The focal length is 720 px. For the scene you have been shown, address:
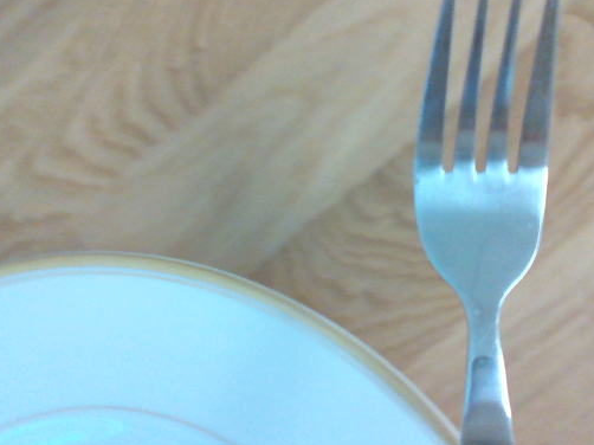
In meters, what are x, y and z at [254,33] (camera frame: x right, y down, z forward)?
(-0.014, -0.062, 0.235)

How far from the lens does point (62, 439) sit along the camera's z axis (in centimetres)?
21.3

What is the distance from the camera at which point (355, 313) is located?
0.21m

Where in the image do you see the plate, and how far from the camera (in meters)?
[113,352], 0.206 meters

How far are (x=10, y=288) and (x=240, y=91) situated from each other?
0.300ft

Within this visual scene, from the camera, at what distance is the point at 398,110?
0.22 metres

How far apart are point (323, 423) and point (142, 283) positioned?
6.3cm

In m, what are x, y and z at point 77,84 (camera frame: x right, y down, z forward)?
(-0.074, -0.046, 0.244)

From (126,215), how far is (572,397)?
0.14 metres

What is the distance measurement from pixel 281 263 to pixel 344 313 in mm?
25

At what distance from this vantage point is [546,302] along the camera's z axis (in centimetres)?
20.4

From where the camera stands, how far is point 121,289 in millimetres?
203

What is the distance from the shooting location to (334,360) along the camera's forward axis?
0.630ft

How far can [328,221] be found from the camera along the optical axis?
220 mm

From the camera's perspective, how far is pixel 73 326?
20.7 cm

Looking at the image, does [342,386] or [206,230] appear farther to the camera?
[206,230]

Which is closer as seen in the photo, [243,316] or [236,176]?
[243,316]
